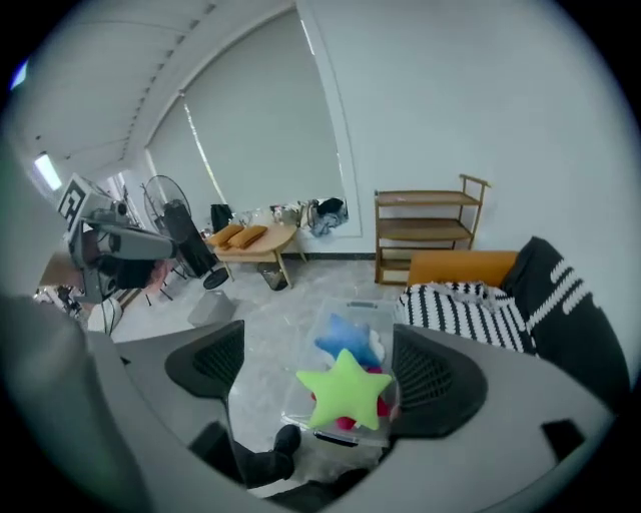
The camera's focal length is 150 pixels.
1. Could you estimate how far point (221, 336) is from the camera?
I'd say 2.4in.
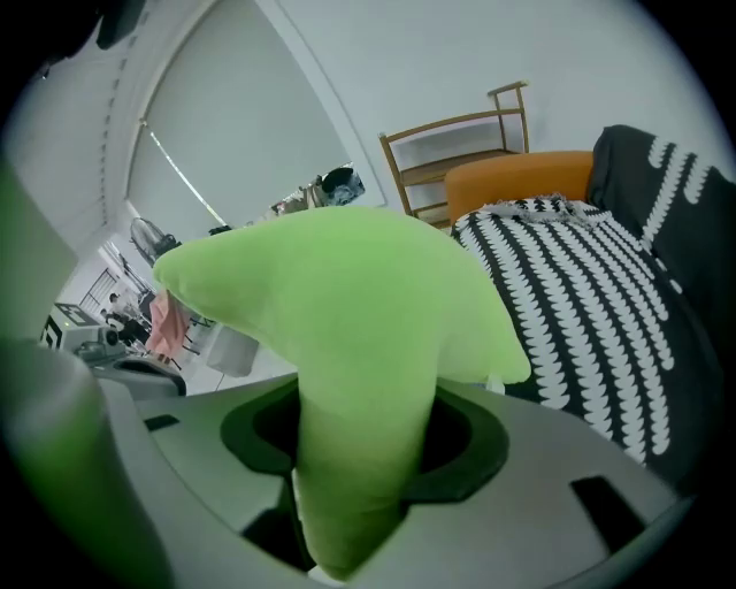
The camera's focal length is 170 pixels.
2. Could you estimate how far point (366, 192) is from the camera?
I'd say 44.7in.
